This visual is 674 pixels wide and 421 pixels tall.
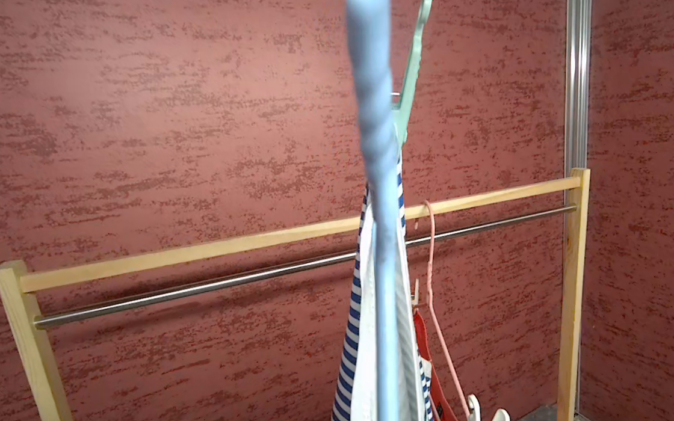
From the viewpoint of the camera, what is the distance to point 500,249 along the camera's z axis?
2.715ft

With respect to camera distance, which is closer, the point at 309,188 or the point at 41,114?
the point at 41,114

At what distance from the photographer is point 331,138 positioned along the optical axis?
0.655m

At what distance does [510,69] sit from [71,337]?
0.829m

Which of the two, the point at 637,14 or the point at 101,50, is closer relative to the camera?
the point at 101,50

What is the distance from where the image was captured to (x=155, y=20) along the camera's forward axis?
554 mm

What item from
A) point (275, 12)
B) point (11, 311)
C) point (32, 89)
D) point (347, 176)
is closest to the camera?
point (11, 311)

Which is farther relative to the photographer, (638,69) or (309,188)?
(638,69)

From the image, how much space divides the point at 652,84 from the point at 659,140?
3.94 inches

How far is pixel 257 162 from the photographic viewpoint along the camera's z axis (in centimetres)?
61.9

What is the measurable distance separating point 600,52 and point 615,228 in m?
0.352

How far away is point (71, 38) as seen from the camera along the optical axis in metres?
0.527

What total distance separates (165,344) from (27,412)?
0.169 meters

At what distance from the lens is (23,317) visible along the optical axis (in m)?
0.339

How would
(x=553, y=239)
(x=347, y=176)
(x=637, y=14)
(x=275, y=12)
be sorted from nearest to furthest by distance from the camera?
(x=275, y=12) → (x=347, y=176) → (x=637, y=14) → (x=553, y=239)

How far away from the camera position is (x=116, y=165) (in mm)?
558

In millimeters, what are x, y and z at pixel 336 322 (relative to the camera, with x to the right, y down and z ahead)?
(2, 184, 699)

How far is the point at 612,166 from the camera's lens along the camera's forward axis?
80.5 cm

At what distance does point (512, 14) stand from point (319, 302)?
0.624 m

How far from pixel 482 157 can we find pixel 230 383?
0.590 meters

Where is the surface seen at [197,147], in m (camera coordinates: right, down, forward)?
(-0.184, -0.078, 0.589)

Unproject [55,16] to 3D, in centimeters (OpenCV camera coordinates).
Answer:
(-31.3, -20.3, 52.1)

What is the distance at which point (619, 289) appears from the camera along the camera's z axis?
821mm
